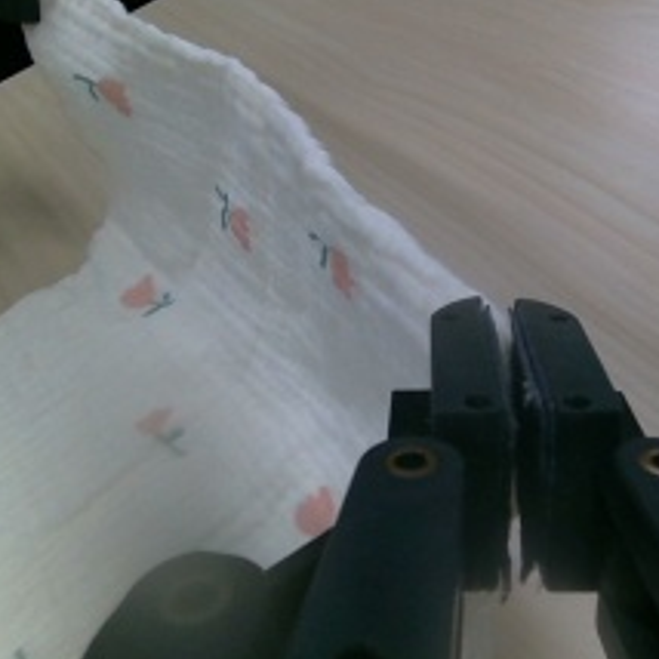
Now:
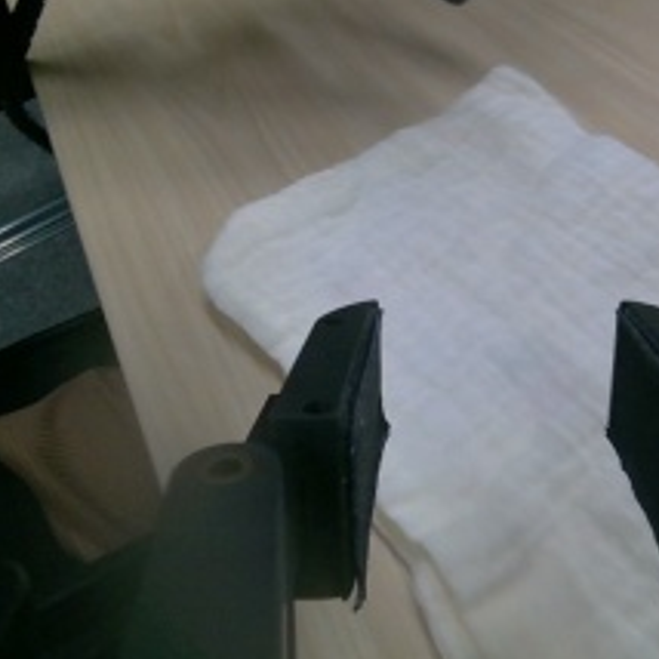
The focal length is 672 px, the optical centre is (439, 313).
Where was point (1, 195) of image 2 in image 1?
out of view
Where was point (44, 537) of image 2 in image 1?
out of view
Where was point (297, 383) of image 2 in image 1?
on the gripper
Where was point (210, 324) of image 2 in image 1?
out of view
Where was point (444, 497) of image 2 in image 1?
out of view
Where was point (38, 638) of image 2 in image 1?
on the gripper
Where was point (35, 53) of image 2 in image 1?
out of view
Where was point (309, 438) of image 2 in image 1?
on the gripper
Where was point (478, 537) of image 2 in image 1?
out of view
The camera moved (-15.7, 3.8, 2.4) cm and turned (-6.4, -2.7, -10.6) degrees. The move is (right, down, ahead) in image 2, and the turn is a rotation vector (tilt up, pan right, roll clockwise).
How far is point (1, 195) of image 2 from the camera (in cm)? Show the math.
Same point in image 1: out of view, so can't triangulate
Estimated depth ≈ 132.0 cm
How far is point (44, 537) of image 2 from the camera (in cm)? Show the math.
Same point in image 1: out of view, so can't triangulate
Estimated depth ≈ 26.6 cm
